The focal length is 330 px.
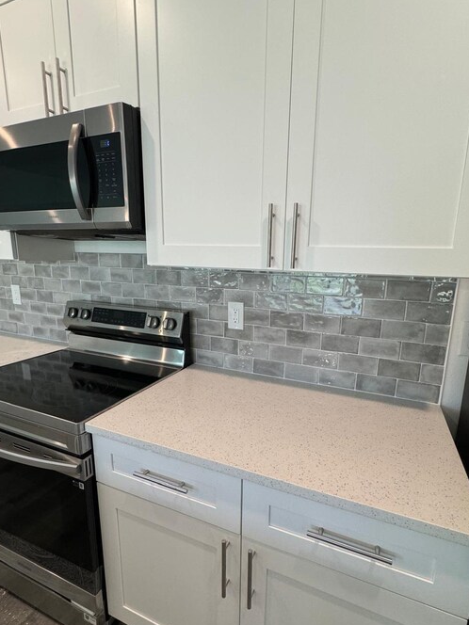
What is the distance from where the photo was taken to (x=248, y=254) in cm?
106

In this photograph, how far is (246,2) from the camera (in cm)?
95

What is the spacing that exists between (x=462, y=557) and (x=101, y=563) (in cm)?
115

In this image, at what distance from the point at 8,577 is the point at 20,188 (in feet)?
5.29

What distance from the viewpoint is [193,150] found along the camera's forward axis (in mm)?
1093

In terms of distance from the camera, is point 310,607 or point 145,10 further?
point 145,10

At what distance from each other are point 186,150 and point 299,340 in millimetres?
803

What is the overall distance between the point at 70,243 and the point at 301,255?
1.38 metres

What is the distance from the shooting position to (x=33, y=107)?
1.34 metres

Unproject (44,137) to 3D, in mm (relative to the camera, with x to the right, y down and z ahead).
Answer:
(-672, -619, 1239)

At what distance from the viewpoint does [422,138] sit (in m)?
0.81

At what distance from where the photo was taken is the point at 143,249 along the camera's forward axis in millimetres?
1633

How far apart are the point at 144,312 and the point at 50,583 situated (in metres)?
1.12

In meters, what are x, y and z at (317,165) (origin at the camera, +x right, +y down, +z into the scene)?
(0.23, -0.41, 0.93)

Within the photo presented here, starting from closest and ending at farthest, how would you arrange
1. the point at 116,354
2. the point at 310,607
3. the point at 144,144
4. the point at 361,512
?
the point at 361,512 → the point at 310,607 → the point at 144,144 → the point at 116,354

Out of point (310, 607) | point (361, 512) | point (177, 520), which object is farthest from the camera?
point (177, 520)

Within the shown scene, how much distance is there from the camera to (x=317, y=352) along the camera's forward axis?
52.0 inches

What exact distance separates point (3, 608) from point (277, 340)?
1.64 metres

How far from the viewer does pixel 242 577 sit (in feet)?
3.00

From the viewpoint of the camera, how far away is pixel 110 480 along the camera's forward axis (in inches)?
42.4

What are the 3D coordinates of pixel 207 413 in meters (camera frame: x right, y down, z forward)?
(-0.09, 0.34, 1.11)

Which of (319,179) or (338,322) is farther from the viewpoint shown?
(338,322)
